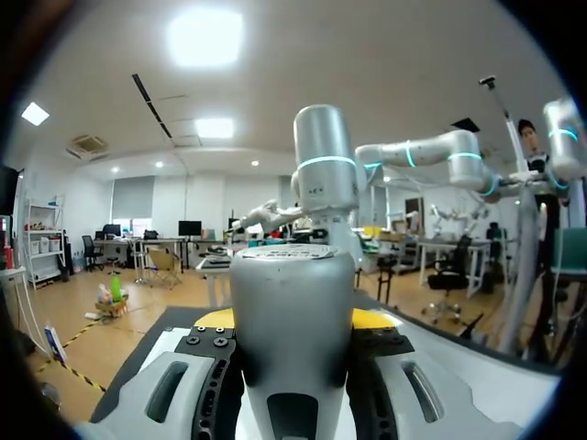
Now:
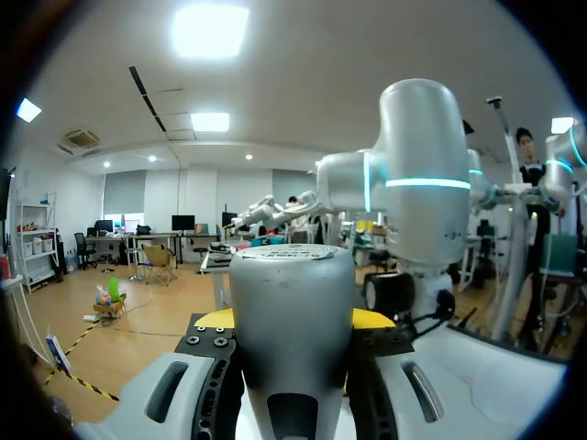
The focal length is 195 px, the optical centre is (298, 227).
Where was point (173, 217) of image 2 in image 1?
[180, 223]
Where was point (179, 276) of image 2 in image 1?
[184, 280]
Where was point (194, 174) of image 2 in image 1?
[201, 181]
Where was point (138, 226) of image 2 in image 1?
[146, 231]
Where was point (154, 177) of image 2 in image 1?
[162, 183]
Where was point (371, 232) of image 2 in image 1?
[379, 238]
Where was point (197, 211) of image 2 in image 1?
[204, 217]
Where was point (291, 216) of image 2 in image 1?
[288, 218]
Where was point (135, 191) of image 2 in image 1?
[143, 196]
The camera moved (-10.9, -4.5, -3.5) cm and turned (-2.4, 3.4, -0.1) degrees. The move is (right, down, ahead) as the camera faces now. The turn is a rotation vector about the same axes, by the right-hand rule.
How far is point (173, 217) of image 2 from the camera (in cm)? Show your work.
In image 1: (180, 223)
Lens distortion: too large to triangulate
Estimated depth ≈ 383.6 cm
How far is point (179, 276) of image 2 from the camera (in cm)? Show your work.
In image 1: (184, 280)
Lens distortion: too large to triangulate
Estimated depth ≈ 316.2 cm
